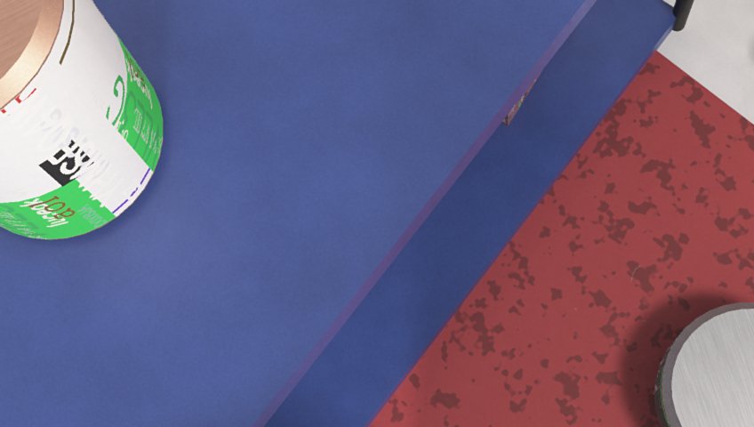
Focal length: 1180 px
Question: How much distance separates the camera from pixel 291,123 (mm)? Roughly is fine. Digits only.
Answer: 415

Question: How far away from the viewer does pixel 169,333 sit (mm)? Roughly is fine. Digits only.
Answer: 398

Question: For the log: distance between pixel 372,424 and pixel 169,333 (mm)? Roughly is fine. Digits only.
Answer: 216

Question: How far away from the viewer does pixel 372,424 sit (mm)? Roughly is fine. Digits only.
Answer: 592

Question: Camera-to-pixel 567,137 range (mm)? Roughly is fine. Digits only.
Answer: 613

Question: How far is pixel 734,318 from me, looking through this camera (mm)? Roughly is fine. Digits only.
Answer: 556

Question: Please tell me the depth of pixel 469,253 as seen from the camera. (in mm) Roughly is fine. Digits only.
Answer: 600

